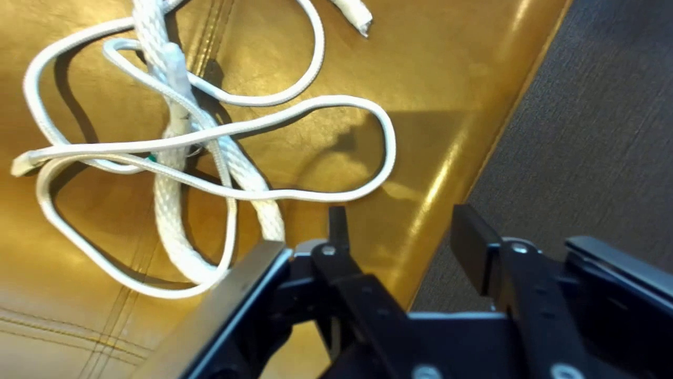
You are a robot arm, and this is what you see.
Report the depth value at the dark grey floor @ column 568, row 158. In m, please. Round it. Just the number.
Answer:
1.15
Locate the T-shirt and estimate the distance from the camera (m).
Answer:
Not visible
What is the distance between the spot at column 344, row 60 and the spot at column 87, row 163, measured point to point in m? Round it. Just the number.
Answer:
0.19
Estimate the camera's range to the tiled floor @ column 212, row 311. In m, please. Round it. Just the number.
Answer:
No tiled floor visible
